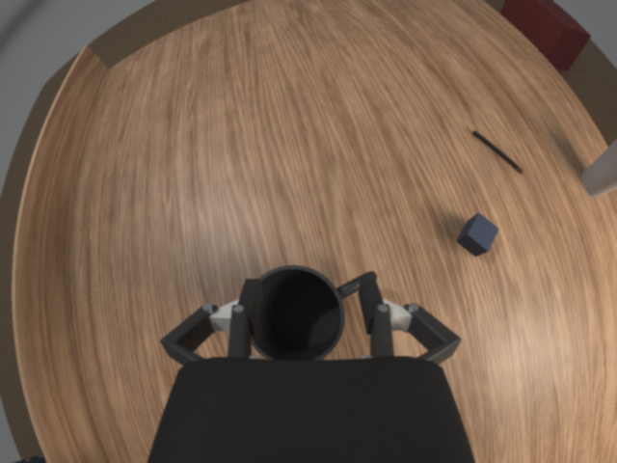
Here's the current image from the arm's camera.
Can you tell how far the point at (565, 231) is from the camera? 9.4 inches.
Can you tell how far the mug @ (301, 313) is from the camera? 10.2 inches.
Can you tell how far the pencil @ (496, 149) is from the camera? 10.9 inches.
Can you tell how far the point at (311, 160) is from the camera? 12.2 inches.
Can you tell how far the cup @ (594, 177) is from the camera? 8.6 inches.
